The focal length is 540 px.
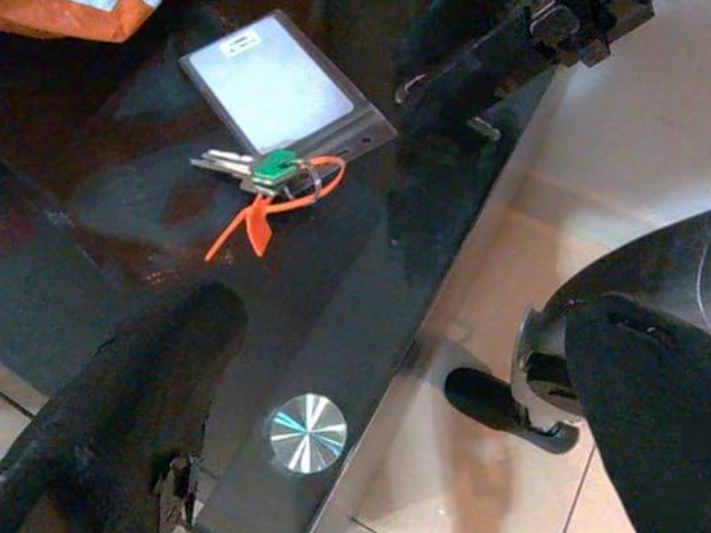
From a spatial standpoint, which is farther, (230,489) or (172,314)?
(230,489)

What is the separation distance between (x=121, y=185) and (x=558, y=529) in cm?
71.1

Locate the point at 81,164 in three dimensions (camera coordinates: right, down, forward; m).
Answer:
(-0.135, -0.050, 0.260)

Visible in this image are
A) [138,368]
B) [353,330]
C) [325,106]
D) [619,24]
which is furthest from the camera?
[325,106]

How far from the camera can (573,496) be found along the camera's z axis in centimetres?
71.7

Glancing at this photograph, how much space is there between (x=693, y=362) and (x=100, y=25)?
0.963 feet

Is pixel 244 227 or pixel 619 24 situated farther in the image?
pixel 244 227

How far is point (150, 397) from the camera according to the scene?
0.067m

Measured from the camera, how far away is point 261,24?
28.2 cm

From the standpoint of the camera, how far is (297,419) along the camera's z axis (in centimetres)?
20.9

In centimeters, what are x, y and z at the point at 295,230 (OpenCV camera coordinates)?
(-2.7, -1.6, 23.8)

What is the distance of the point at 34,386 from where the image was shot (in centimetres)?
21.9

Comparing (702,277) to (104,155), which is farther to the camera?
(702,277)

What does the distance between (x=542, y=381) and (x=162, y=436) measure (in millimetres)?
458

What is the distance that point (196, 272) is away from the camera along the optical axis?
0.233m

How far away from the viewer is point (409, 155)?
0.250 meters

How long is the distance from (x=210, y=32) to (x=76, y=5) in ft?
0.213

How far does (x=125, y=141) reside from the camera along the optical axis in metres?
0.263

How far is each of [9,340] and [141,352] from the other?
0.661ft

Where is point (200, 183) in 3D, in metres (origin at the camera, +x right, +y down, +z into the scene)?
(-0.073, -0.039, 0.249)

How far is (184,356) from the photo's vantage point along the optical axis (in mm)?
76

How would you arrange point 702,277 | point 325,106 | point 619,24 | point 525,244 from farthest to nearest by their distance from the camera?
point 525,244 > point 702,277 > point 325,106 > point 619,24

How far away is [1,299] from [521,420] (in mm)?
674
